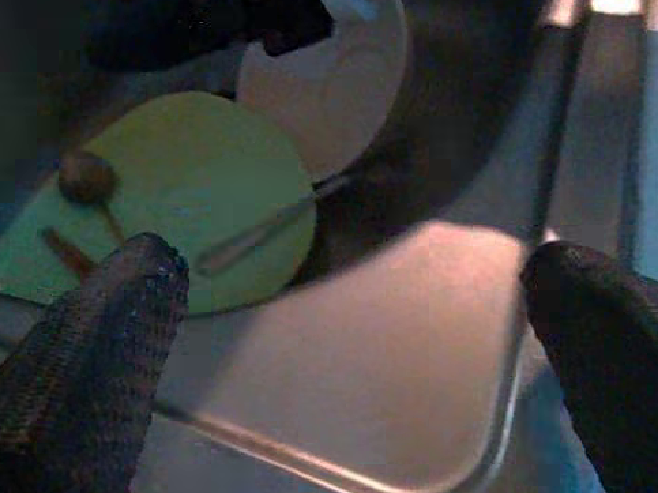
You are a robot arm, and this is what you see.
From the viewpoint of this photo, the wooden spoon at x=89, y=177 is 39 centimetres away.
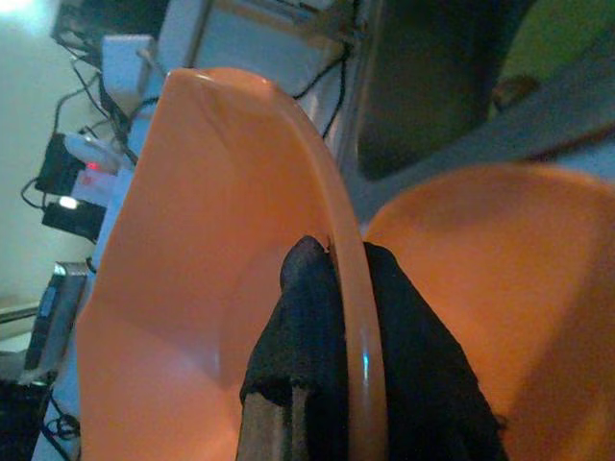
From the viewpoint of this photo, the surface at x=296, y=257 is 8 centimetres away.
